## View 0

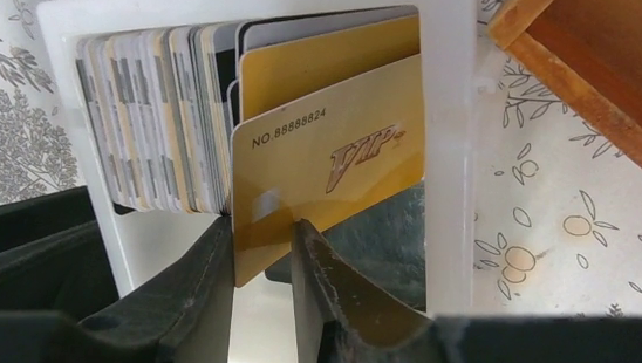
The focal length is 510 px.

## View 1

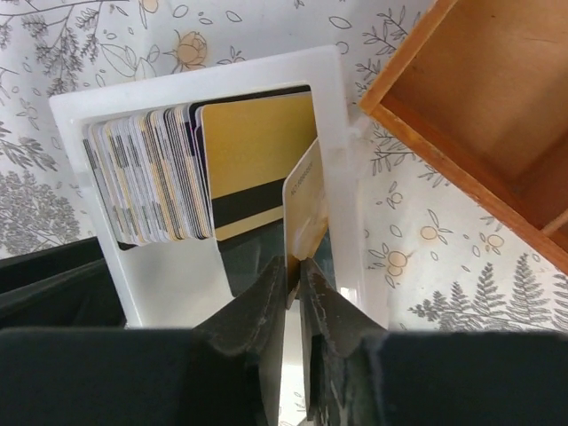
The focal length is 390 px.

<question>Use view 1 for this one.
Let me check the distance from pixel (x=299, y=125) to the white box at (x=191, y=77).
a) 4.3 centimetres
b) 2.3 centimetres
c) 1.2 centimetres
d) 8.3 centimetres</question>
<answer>a</answer>
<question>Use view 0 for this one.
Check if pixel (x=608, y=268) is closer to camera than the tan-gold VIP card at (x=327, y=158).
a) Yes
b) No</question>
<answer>b</answer>
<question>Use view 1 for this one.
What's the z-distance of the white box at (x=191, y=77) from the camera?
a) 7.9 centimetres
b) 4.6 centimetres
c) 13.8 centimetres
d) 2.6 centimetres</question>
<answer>c</answer>
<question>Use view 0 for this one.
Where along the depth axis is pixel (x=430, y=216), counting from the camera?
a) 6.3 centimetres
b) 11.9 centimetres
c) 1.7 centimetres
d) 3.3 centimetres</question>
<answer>b</answer>
